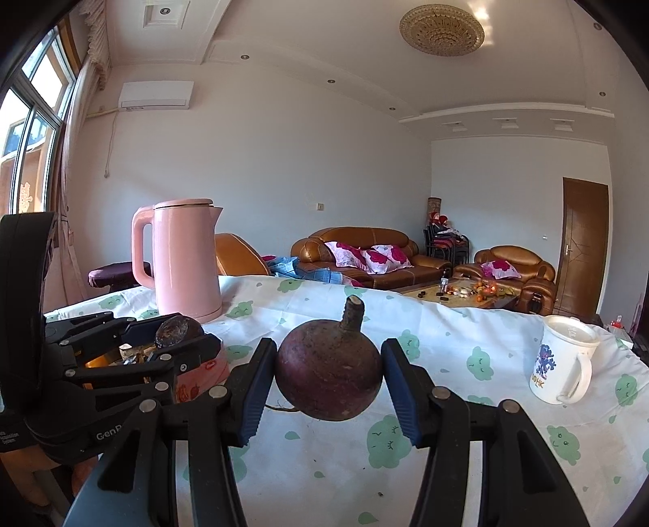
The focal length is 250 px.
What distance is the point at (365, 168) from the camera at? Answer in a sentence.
From the lens, the point at (365, 168) is about 3312 millimetres away.
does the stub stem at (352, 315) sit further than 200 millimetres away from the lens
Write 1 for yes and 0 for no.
0
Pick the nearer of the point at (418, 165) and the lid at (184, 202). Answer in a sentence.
Between the point at (418, 165) and the lid at (184, 202), the one that comes first in depth is the lid at (184, 202).
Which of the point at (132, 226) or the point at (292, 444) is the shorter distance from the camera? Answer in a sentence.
From the camera's viewpoint, the closer of the point at (132, 226) and the point at (292, 444) is the point at (292, 444).
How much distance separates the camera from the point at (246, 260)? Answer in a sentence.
The depth of the point at (246, 260) is 1373 millimetres.
